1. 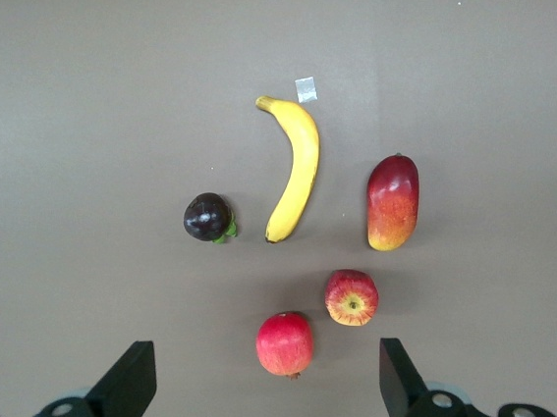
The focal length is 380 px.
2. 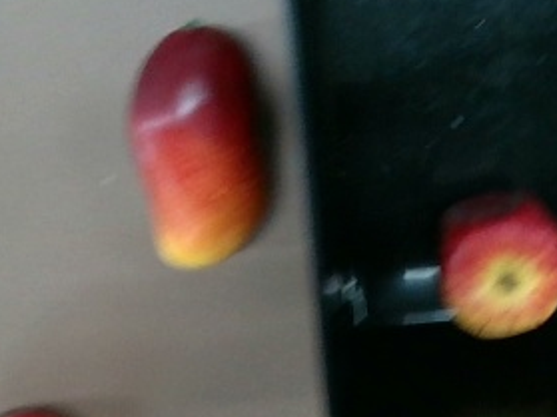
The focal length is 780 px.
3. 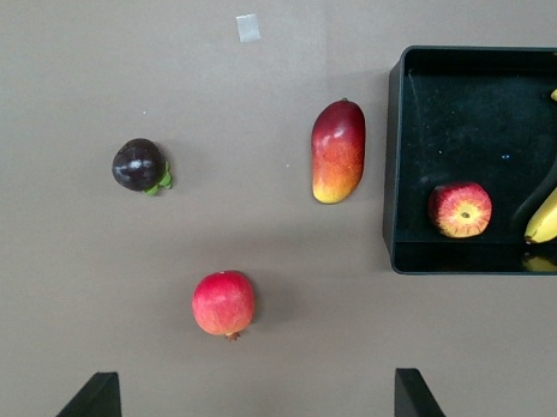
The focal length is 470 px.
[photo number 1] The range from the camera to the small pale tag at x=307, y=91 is 49.2 centimetres.
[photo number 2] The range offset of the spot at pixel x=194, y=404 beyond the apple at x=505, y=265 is 11.4 centimetres.
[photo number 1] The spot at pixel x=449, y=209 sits 49.3 centimetres from the camera.
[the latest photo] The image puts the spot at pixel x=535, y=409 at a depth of 64.0 centimetres.
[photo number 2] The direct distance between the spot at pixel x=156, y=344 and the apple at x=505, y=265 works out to 21.4 centimetres.
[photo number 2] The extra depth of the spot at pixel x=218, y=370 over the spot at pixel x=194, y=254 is 7.1 centimetres.
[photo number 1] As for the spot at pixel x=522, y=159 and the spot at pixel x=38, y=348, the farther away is the spot at pixel x=38, y=348.
